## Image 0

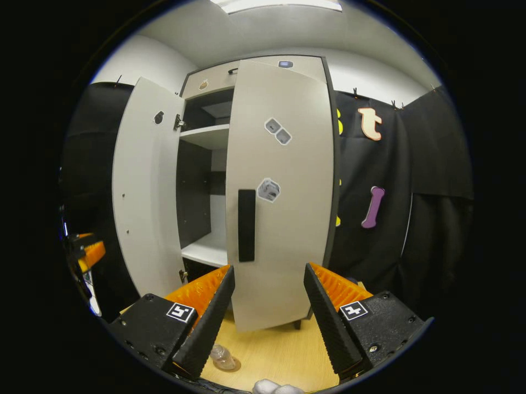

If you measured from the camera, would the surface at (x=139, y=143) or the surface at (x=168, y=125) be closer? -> surface at (x=139, y=143)
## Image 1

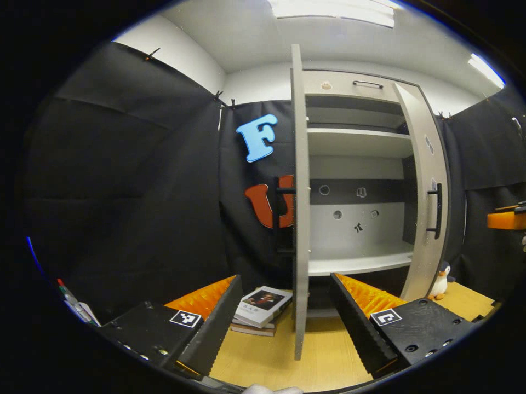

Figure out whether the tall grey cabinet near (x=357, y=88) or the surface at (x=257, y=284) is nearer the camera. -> tall grey cabinet near (x=357, y=88)
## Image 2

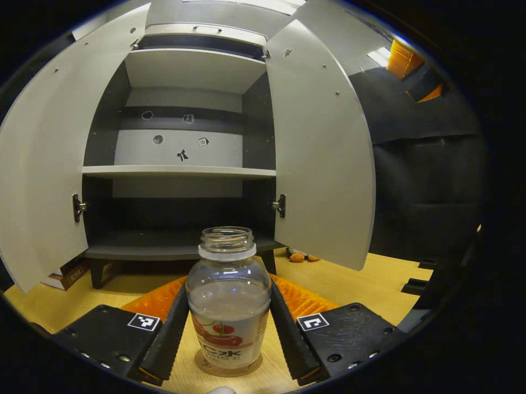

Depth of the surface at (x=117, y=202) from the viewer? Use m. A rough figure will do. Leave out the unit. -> 0.44
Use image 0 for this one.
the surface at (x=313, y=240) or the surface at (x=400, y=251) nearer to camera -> surface at (x=313, y=240)
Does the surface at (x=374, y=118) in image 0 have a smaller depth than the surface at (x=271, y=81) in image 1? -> Yes.
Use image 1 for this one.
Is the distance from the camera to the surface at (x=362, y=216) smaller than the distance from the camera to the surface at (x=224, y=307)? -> No.
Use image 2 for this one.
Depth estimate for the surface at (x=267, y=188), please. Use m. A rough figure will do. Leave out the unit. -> 0.48
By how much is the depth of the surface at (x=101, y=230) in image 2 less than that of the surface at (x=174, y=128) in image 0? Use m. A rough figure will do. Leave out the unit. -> 0.13
